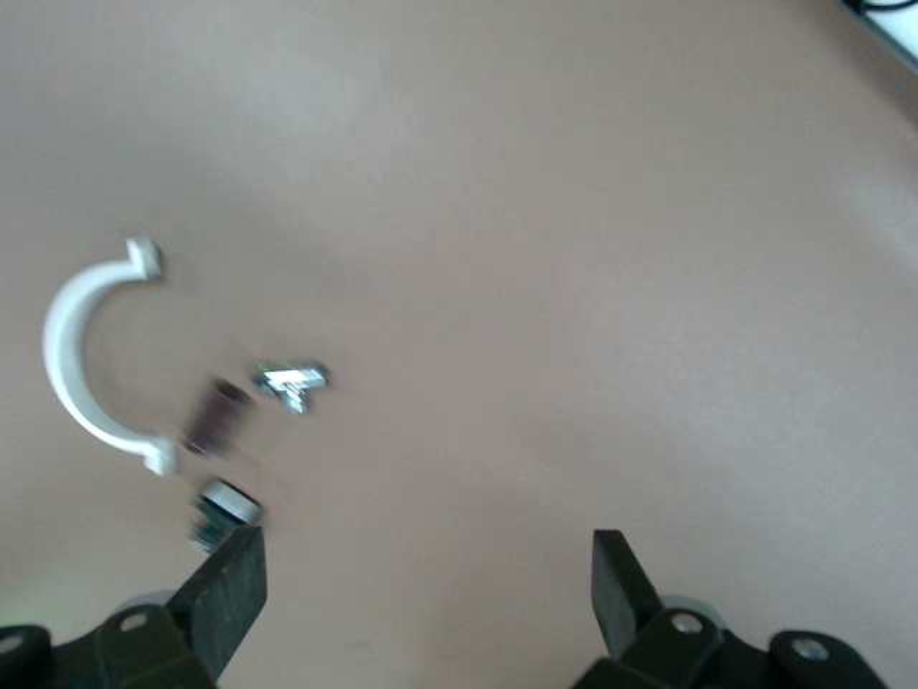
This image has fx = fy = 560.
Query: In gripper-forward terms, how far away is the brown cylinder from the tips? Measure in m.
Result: 0.306 m
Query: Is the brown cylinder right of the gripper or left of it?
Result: Left
